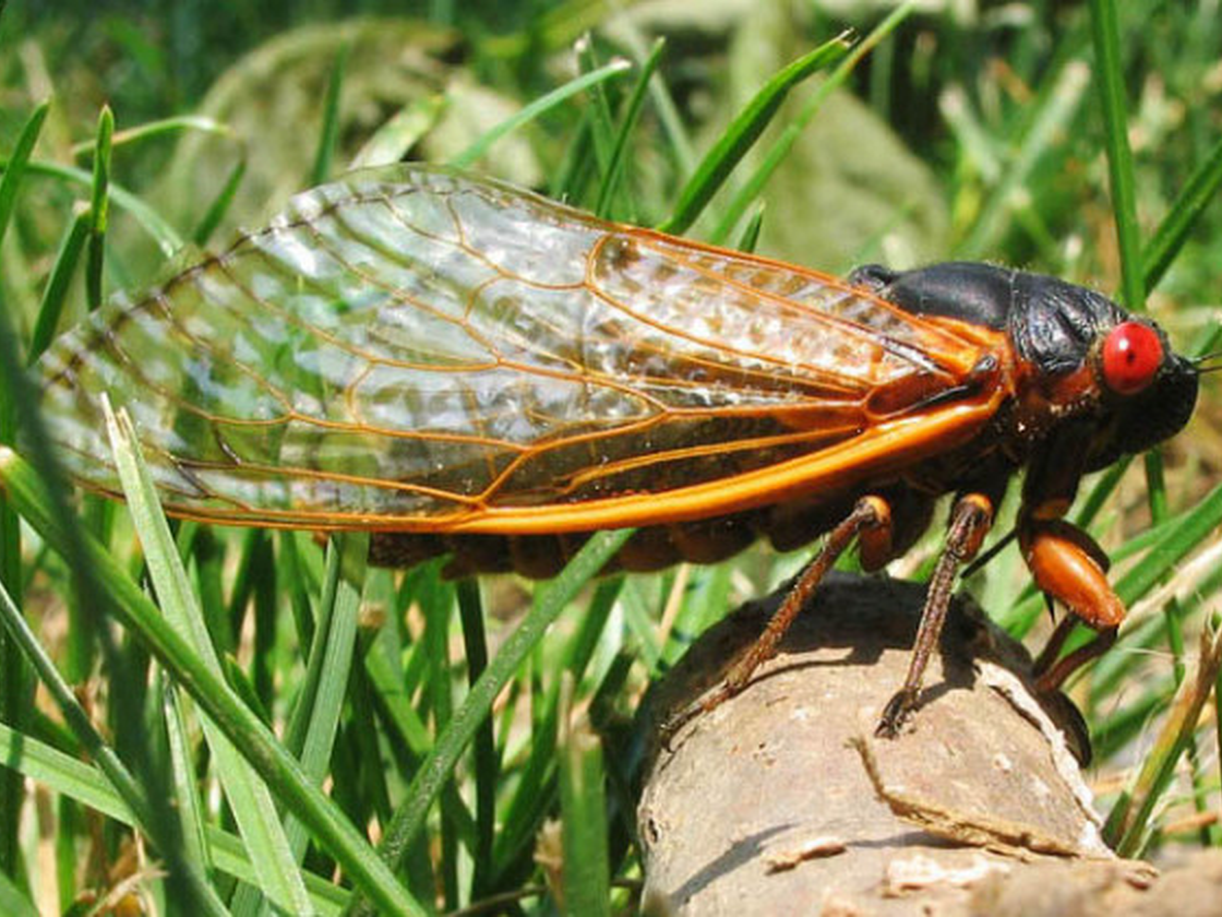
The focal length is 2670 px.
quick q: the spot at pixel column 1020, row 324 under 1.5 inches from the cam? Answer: no
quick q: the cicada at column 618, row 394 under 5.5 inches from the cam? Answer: yes
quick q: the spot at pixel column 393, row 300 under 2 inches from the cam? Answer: no
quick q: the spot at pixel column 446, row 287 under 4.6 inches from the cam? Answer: yes
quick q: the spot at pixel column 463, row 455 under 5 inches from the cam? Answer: yes
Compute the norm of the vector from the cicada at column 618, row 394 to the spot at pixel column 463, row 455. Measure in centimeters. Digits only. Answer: 0.5
